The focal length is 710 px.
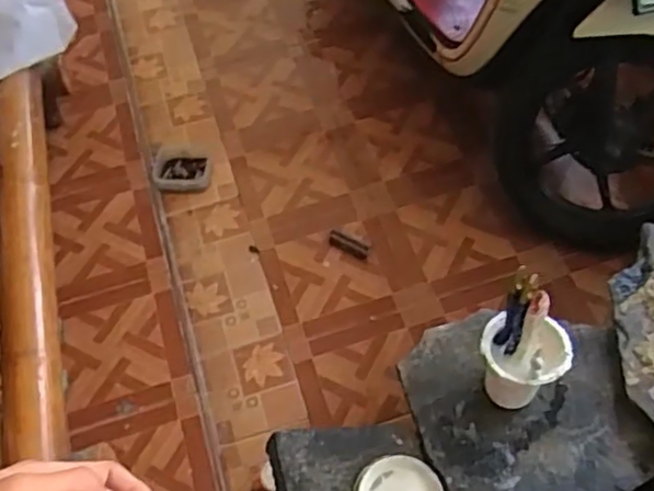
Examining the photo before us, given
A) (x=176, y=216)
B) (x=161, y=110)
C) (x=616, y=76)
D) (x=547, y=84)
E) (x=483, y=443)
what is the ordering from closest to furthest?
(x=483, y=443)
(x=616, y=76)
(x=547, y=84)
(x=176, y=216)
(x=161, y=110)

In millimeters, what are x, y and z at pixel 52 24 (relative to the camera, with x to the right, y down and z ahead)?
(-611, -491, 1589)

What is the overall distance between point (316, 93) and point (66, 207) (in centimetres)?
70.2

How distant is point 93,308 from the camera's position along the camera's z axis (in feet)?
5.016

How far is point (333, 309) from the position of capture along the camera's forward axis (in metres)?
1.534

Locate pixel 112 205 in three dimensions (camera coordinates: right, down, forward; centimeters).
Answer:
(-51.0, -9.5, 169.3)

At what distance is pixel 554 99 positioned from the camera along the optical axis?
1.502m

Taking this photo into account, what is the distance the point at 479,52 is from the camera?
143.5cm

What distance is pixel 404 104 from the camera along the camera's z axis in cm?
186.0

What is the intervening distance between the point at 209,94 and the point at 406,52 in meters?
0.546

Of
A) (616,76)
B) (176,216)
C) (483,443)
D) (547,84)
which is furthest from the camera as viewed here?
(176,216)

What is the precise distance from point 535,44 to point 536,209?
0.363 meters

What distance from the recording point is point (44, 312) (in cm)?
124.4

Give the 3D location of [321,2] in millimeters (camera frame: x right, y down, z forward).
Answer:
(-16, -727, 2114)

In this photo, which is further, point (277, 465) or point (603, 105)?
point (603, 105)

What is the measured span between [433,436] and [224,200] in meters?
1.022

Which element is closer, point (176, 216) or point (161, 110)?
point (176, 216)

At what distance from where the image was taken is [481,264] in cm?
153.7

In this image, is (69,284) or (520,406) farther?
(69,284)

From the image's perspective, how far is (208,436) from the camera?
137.3 cm

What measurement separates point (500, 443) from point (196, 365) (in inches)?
31.69

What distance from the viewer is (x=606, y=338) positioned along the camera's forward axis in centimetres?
87.7

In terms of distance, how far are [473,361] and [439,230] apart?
73.7 cm
